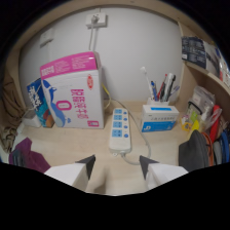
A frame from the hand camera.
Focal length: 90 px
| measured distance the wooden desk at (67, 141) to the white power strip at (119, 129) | 20.4 cm |
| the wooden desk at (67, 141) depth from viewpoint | 29.9 cm |
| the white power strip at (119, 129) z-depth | 30.7 cm |
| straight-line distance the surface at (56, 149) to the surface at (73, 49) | 44.6 cm |
